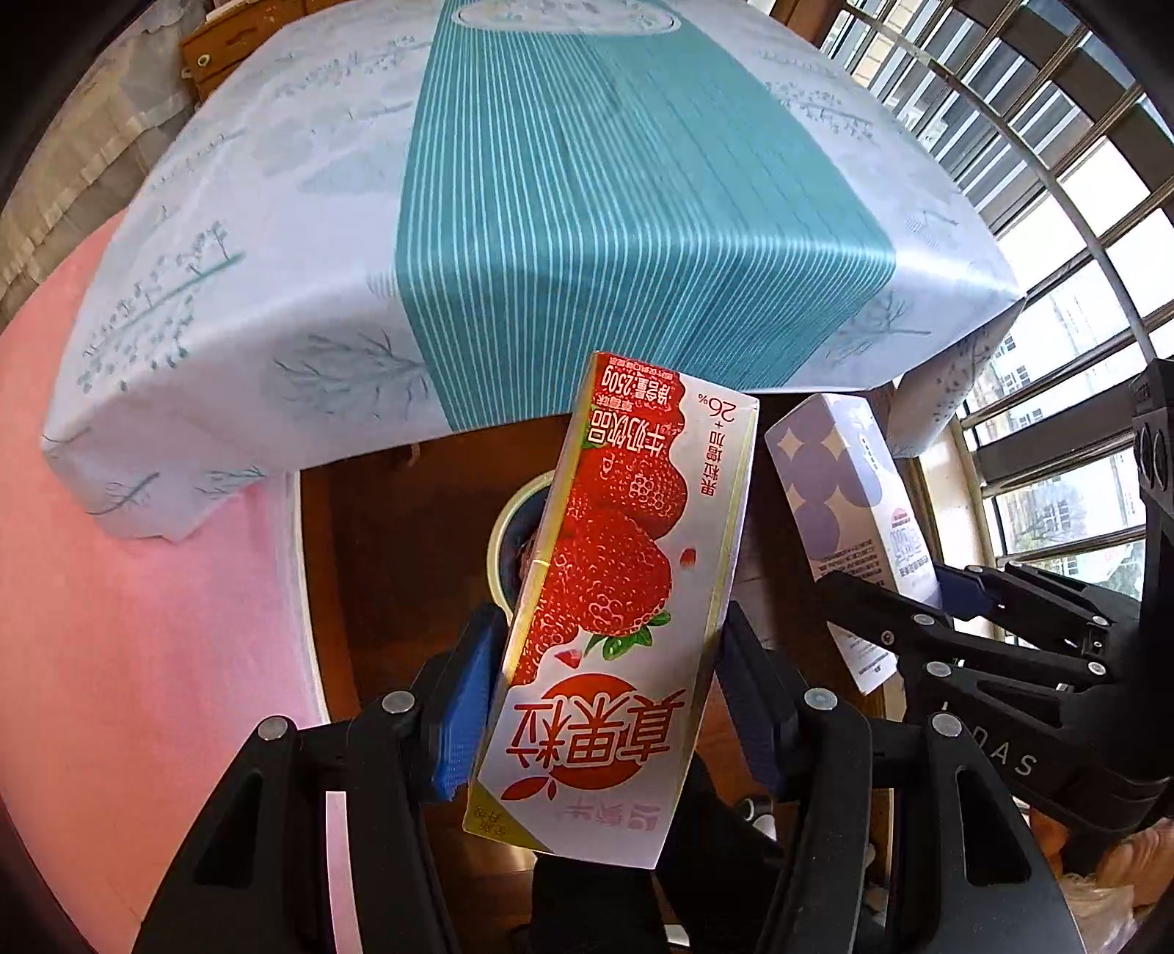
(1) Would you mind estimating how wide the red-and-white strawberry milk carton near column 601, row 693 is in centimetres? Leave out the unit.
Solution: 5.1
